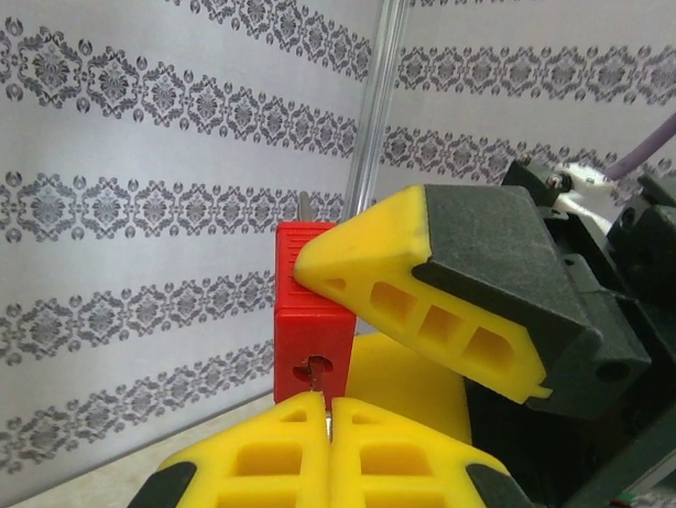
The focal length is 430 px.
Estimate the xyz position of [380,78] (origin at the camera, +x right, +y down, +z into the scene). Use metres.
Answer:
(0.075, -0.310, 0.771)

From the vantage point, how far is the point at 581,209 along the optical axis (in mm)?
168

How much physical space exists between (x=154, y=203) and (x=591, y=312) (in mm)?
519

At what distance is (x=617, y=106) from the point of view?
587 mm

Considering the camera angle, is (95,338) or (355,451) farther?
(95,338)

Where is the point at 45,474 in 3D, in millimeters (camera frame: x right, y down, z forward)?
(-348, 262, 498)

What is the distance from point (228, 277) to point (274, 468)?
596 mm

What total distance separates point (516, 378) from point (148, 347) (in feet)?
1.867

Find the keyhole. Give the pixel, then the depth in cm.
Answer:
(313,371), 11.4 cm

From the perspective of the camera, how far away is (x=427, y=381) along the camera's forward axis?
0.122 metres

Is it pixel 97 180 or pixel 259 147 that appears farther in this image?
pixel 259 147

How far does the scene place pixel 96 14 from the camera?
1.386 ft

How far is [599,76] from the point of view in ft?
1.954

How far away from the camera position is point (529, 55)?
0.645m

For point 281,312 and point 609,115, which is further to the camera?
point 609,115

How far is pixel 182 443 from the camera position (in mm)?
618

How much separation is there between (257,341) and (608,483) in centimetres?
67.7

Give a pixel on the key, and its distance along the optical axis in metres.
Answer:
(330, 431), 0.076 metres

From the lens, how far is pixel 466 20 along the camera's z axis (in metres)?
0.694
